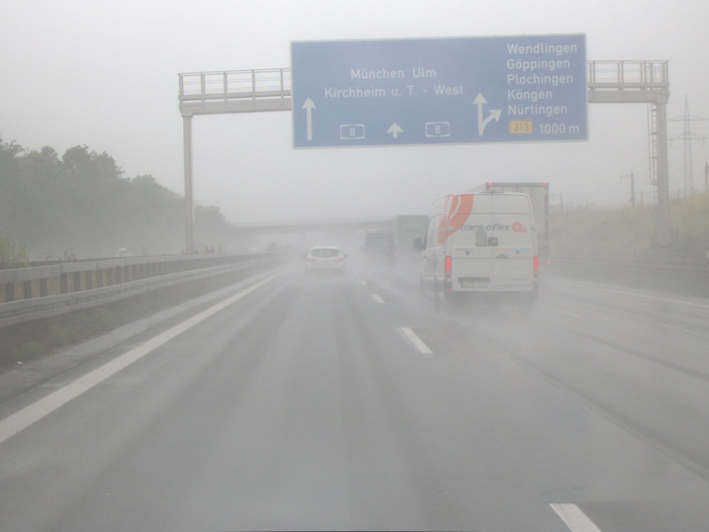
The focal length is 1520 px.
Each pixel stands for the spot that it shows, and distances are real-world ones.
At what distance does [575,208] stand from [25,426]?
55919 mm

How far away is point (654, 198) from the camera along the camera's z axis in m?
66.3

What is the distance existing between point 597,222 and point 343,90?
1257cm

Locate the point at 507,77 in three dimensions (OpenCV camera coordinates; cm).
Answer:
(670, -822, 6663)

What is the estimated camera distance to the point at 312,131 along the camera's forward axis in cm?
6668

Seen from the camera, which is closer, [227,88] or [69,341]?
[69,341]

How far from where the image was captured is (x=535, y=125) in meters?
66.7

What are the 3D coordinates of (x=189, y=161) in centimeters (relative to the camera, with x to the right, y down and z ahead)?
(-722, -455, 6641)

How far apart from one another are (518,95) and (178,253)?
16.4 metres

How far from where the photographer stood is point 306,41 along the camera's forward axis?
218 ft

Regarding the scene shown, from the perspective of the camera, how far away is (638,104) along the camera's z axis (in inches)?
2604

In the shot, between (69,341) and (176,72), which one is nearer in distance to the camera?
(69,341)

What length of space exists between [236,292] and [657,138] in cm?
1952

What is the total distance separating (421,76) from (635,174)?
1026cm

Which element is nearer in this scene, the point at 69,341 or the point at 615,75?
the point at 69,341

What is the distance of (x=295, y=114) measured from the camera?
218 ft

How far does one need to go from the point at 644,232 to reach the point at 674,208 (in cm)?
166

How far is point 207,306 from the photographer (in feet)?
218

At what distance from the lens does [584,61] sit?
2623 inches

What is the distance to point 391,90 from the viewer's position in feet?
219

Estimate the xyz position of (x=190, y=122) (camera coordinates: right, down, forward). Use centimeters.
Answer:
(-719, -623, 6636)
